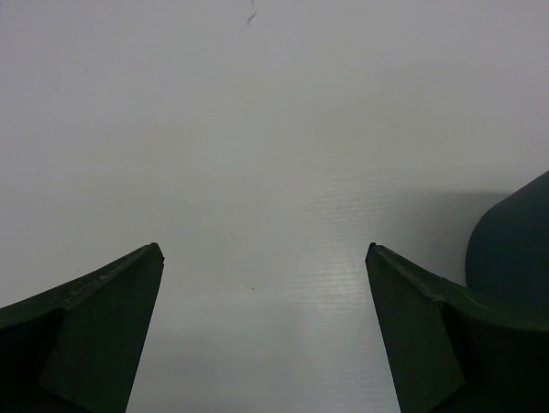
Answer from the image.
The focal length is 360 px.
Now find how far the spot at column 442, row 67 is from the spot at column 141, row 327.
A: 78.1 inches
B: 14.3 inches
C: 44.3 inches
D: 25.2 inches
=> B: 14.3 inches
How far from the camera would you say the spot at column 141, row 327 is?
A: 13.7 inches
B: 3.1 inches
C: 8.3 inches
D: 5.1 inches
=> D: 5.1 inches
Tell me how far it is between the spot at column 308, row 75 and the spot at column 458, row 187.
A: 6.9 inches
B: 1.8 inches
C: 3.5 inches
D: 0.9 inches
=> A: 6.9 inches
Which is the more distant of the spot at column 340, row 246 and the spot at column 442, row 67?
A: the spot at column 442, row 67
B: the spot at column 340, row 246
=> A: the spot at column 442, row 67
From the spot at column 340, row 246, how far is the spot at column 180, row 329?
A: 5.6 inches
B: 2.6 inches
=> A: 5.6 inches
